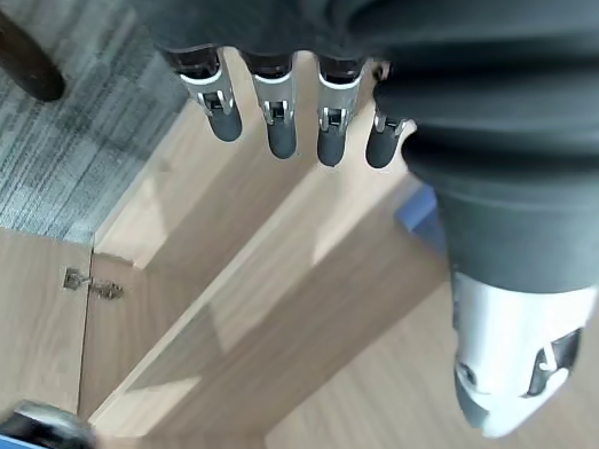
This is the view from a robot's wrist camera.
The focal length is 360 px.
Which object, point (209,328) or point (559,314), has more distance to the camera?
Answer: Point (209,328).
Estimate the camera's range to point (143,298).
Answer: 73.9 cm.
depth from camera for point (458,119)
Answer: 5.4 cm.
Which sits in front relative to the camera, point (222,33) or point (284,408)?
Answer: Point (222,33).
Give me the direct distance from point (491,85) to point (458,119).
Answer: 0.7 cm.
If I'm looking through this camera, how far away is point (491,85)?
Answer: 4.9 cm.
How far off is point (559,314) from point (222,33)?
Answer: 9.0 cm.
